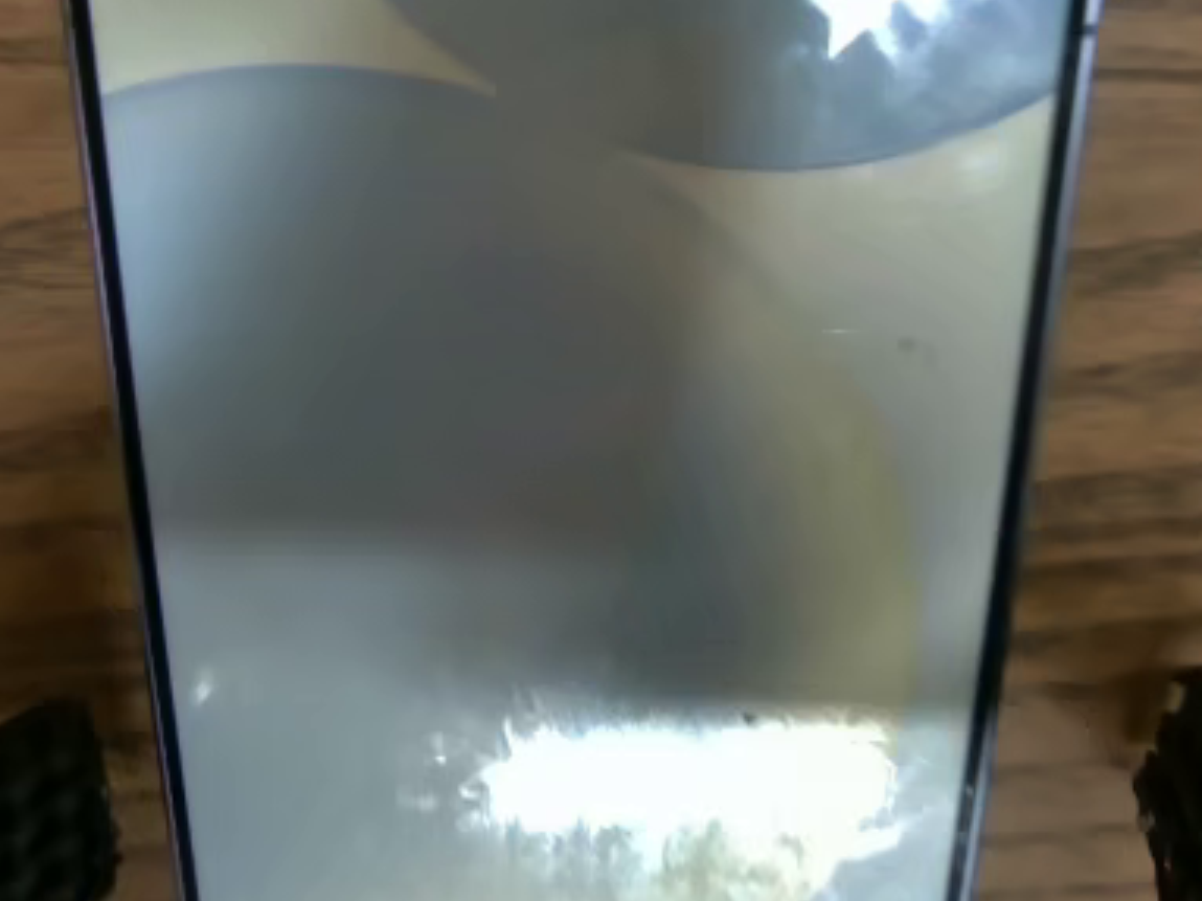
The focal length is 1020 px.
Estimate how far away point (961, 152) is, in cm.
8.1
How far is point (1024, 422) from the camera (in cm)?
8.9
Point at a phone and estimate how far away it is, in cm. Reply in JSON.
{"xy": [579, 114], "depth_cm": 8.0}
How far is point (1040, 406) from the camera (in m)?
0.090
